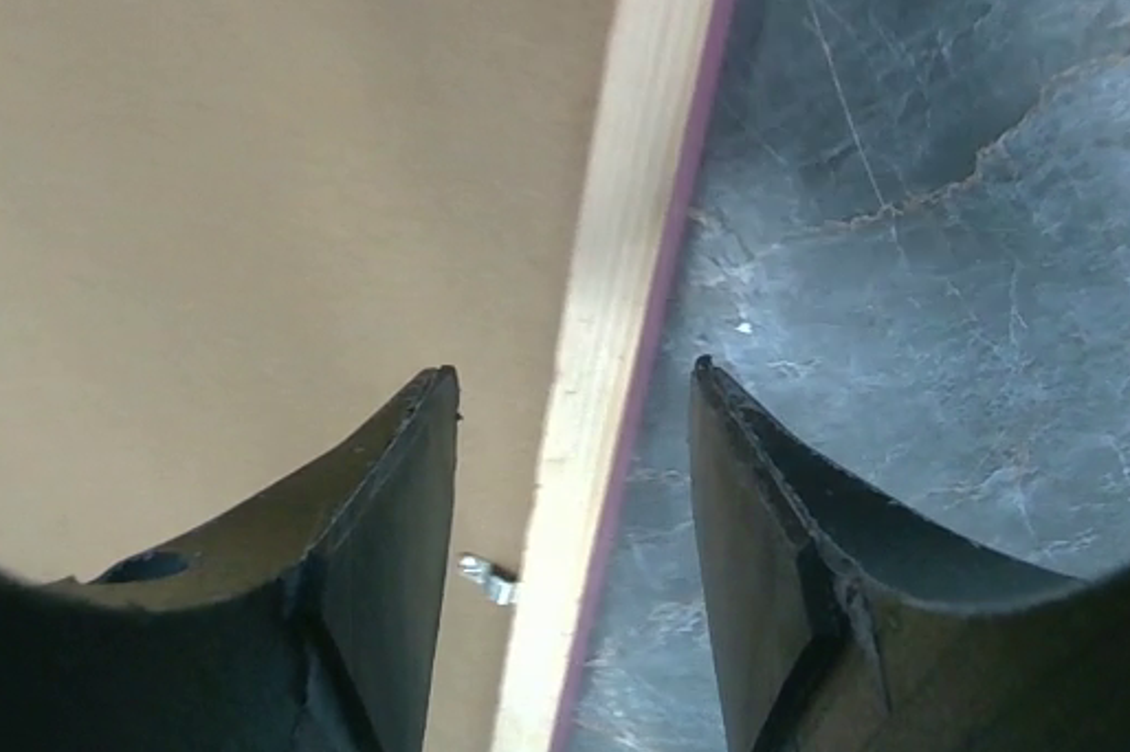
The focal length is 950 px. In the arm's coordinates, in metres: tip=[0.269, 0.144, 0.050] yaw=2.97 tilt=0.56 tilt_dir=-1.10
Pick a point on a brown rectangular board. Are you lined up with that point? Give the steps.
Brown rectangular board: pixel (130, 18)
Where the gripper would land: (656, 270)
Gap right in the picture ≈ -0.122 m
Gap up in the picture ≈ 0.042 m
Picture right, in the arm's axes = (cos(yaw), sin(yaw)) = (cos(2.97), sin(2.97)) = (-0.985, 0.171)
Picture up, in the arm's axes = (-sin(yaw), cos(yaw)) = (-0.171, -0.985)
Move = gap right × picture right + gap up × picture up = -0.122 × (-0.985, 0.171) + 0.042 × (-0.171, -0.985) = (0.113, -0.062) m
Target = tip + move = (0.269, 0.144) + (0.113, -0.062) = (0.382, 0.082) m
Length of the move = √(0.113² + (-0.062)²) = 0.129 m
Lined up (within 0.02 m)? 0.129 ≥ 0.02, so no
